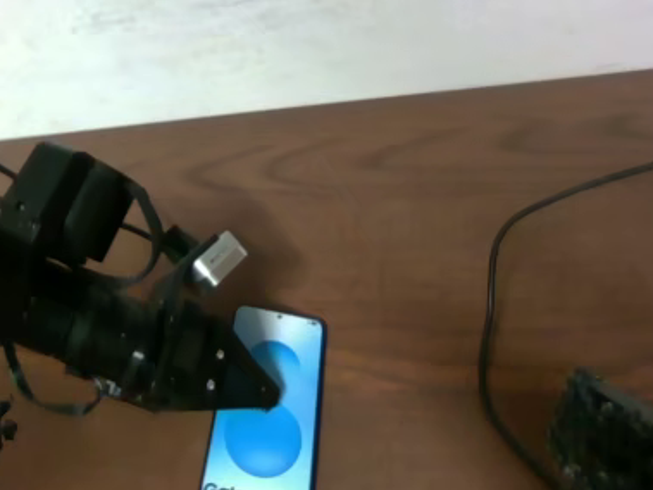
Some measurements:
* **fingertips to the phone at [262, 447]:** 32.8cm
